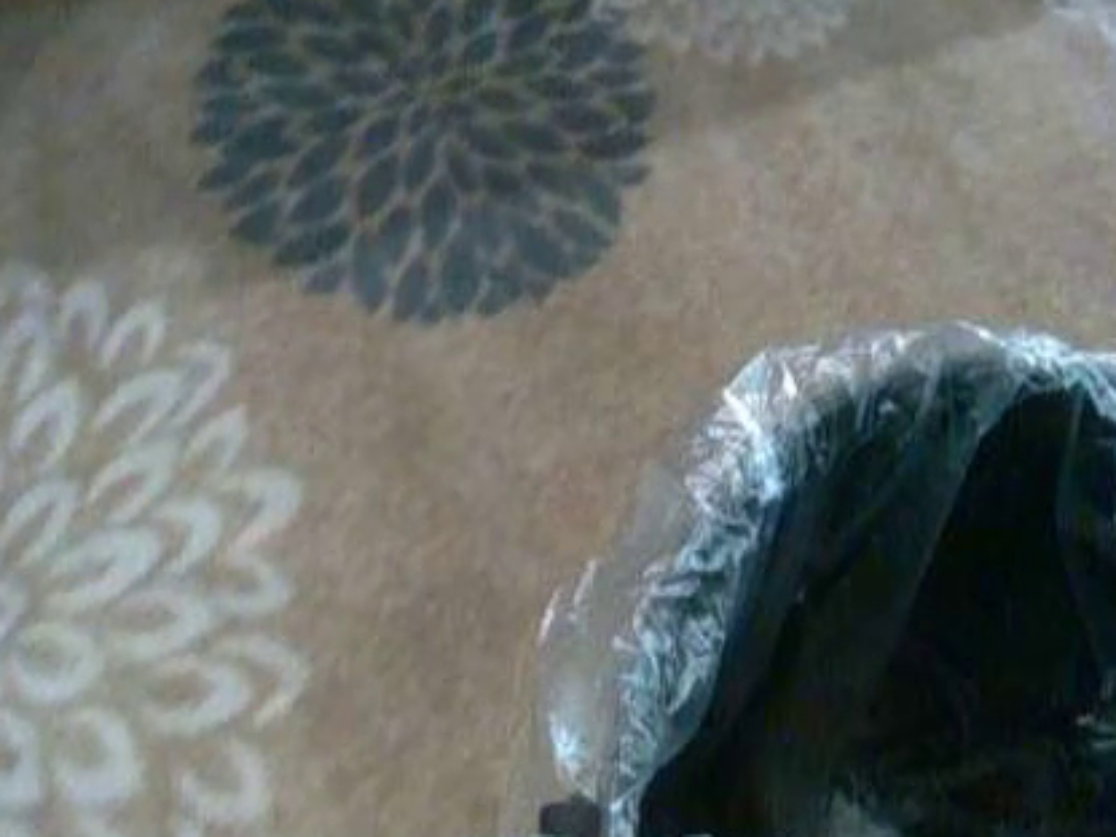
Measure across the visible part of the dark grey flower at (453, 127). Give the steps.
Physical size ≈ 34.4 cm
Opposite edges: (215, 44), (626, 187)
Size in the image = √((626 − 215)² + (187 − 44)²) = 435 px
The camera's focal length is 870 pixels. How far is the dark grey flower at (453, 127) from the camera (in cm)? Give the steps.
Depth = focal length × physical size ÷ size in the image = 870 × 34.4 ÷ 435 = 68.8 cm
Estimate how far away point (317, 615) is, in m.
0.521
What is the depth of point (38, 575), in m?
0.514
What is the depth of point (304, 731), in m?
0.493
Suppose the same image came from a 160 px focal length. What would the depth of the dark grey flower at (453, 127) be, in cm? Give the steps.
Depth = focal length × physical size ÷ size in the image = 160 × 34.4 ÷ 435 = 12.7 cm
